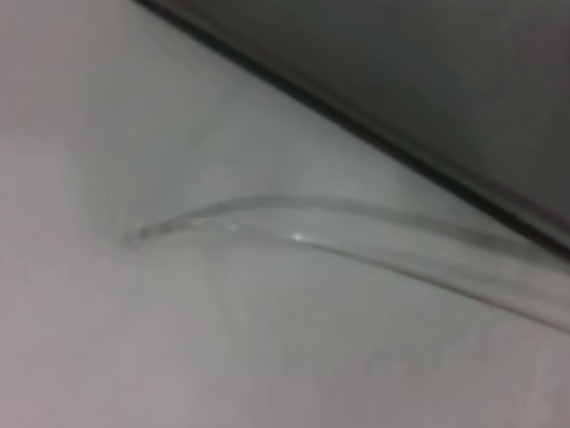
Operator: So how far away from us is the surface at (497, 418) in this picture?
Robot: Approximately 19.7 cm.
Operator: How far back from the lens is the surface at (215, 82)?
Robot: Approximately 23.0 cm.
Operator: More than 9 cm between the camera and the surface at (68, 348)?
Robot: Yep.
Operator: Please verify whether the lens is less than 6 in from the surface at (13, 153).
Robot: Nope.
